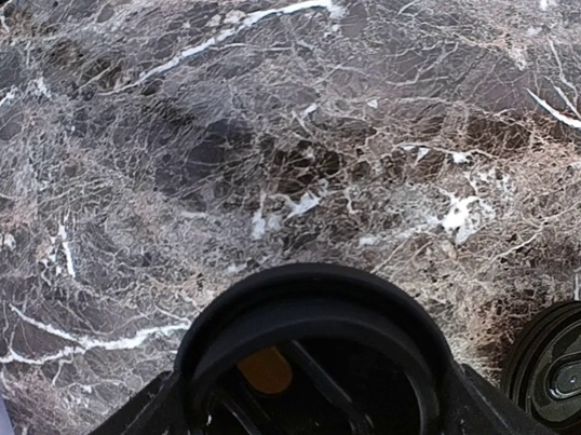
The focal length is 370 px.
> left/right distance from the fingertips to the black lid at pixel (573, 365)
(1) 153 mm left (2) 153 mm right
2
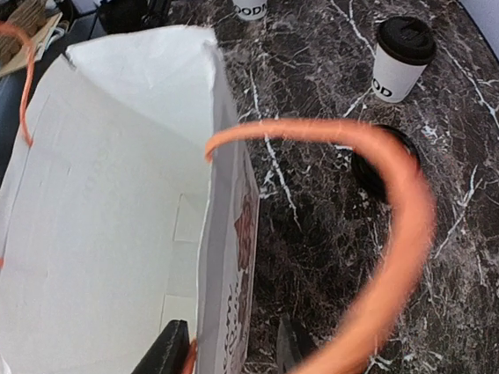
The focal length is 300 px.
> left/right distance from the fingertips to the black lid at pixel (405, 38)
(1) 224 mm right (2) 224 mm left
1
